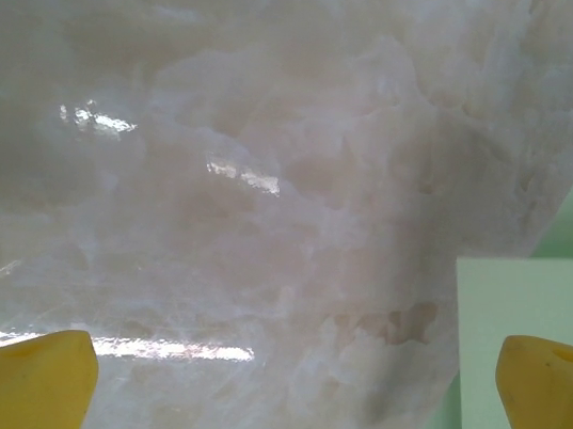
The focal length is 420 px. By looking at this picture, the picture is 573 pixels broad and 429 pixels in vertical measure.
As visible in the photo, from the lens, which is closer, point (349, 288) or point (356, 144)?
point (356, 144)

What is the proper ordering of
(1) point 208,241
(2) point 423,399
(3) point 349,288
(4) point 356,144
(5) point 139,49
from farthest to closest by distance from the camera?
1. (2) point 423,399
2. (3) point 349,288
3. (4) point 356,144
4. (1) point 208,241
5. (5) point 139,49

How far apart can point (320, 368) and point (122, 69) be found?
0.521 ft

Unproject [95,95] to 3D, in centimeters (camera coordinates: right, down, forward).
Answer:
(-5.7, -3.5, 12.4)

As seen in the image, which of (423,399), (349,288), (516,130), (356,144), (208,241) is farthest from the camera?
(423,399)

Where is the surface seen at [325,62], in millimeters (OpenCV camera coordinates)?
(15, -58, 158)

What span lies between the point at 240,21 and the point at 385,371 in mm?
193

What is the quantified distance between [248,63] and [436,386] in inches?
9.00

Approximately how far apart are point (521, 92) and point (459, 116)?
5.0 centimetres

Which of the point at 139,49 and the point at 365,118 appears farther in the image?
the point at 365,118

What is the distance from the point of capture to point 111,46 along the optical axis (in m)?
0.122

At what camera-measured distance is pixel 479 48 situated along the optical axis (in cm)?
19.6

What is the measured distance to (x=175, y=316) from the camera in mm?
160

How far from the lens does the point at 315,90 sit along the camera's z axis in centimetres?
15.9

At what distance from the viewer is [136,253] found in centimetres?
14.5

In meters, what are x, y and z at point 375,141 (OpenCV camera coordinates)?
(0.039, -0.032, 0.181)

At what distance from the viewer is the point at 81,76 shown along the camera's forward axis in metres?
0.121

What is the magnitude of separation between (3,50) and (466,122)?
7.55 inches

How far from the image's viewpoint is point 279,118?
15.6 centimetres

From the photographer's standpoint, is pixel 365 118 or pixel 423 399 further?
pixel 423 399

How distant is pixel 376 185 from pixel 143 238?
0.102 m

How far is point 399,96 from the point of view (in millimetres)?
180

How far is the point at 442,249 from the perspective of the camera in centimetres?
22.8
